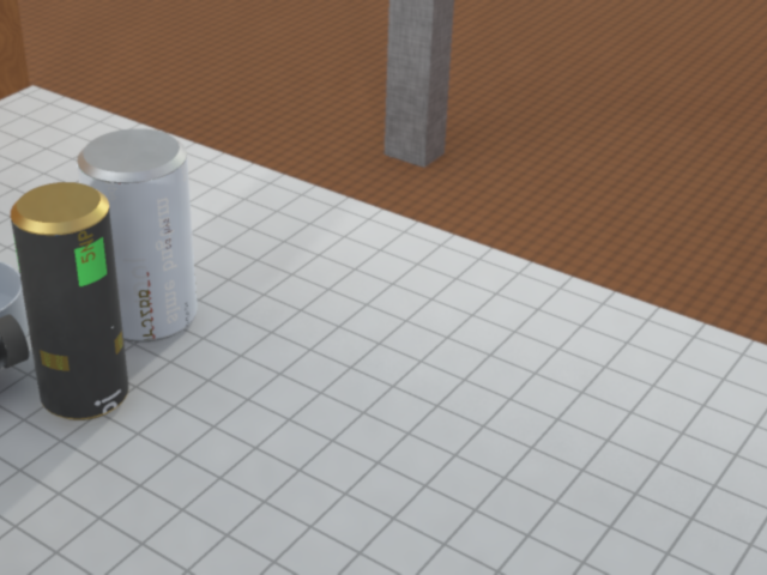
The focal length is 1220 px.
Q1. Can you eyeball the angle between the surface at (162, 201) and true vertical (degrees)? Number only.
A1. 0

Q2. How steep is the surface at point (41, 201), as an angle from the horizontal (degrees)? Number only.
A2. 0

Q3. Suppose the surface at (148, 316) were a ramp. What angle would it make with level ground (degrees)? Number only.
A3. 90

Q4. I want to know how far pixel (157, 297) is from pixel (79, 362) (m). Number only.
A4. 0.087

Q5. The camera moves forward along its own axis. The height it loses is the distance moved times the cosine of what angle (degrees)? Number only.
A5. 56

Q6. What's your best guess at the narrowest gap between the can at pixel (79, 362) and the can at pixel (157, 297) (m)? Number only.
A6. 0.029

